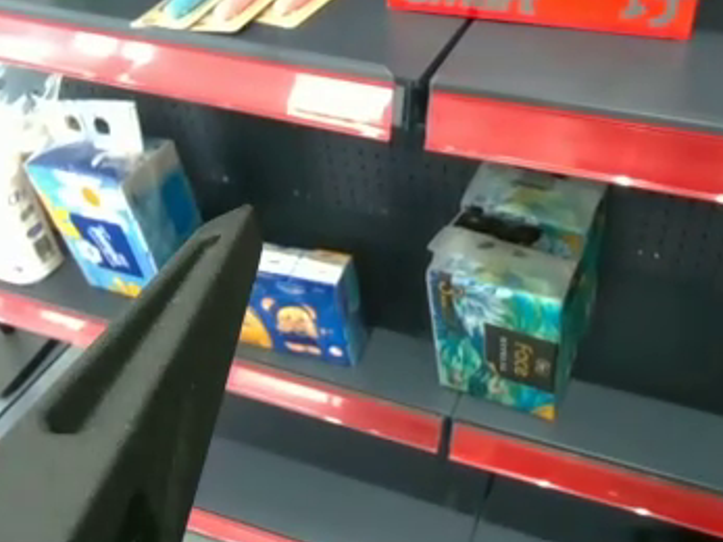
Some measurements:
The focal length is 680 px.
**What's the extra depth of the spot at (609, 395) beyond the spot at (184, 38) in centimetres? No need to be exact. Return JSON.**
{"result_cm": 20}

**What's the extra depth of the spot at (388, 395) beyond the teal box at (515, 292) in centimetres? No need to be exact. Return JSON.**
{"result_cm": 14}

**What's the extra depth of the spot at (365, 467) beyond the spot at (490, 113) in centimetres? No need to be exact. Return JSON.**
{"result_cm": 59}

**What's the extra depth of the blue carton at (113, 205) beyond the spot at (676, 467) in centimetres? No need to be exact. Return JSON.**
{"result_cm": 11}

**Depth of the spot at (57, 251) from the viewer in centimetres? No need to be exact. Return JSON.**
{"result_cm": 89}

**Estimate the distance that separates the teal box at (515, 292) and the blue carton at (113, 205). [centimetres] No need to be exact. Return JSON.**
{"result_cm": 42}

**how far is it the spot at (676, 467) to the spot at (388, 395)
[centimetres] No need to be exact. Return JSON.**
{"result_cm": 30}

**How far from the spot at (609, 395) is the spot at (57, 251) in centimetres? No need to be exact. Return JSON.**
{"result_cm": 67}

